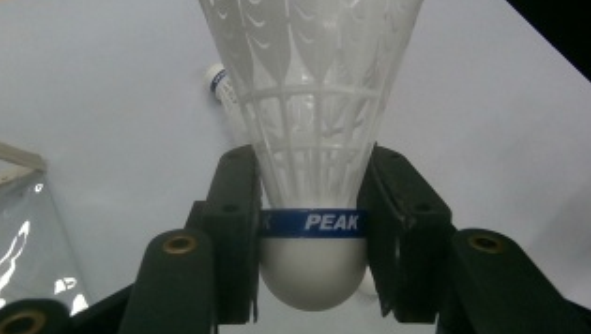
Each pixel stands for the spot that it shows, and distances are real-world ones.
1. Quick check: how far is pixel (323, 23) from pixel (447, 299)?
51 mm
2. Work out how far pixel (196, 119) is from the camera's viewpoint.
308 mm
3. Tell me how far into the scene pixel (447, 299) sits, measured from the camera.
70 mm
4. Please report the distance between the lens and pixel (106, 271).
248 mm
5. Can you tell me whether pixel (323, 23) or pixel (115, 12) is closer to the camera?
Pixel (323, 23)
